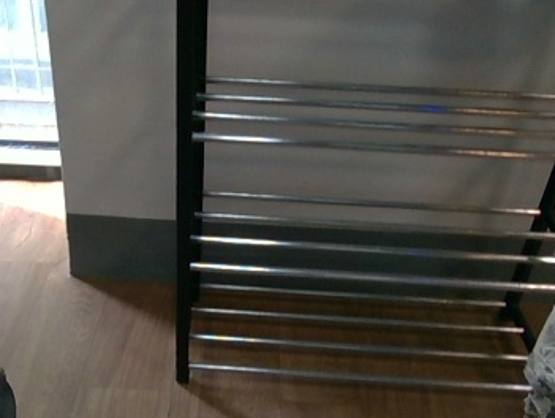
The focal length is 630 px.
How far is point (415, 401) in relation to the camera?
0.805 m

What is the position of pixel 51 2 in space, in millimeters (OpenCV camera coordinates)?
(-284, -259, 784)

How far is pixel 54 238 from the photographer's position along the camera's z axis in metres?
1.100

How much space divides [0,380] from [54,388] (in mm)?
748

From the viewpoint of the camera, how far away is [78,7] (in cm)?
78.7

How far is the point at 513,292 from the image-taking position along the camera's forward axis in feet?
3.304

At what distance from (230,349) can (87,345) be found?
0.198m

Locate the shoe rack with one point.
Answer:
(383, 174)

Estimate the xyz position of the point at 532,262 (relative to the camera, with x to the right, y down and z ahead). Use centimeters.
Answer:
(37.4, 8.0, 97.2)

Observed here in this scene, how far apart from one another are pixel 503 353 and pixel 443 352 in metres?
0.091

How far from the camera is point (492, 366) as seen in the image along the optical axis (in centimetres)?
87.3

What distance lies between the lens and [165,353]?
840 millimetres

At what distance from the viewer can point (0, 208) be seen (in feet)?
3.893

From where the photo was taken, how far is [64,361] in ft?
2.653

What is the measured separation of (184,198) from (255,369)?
0.891ft
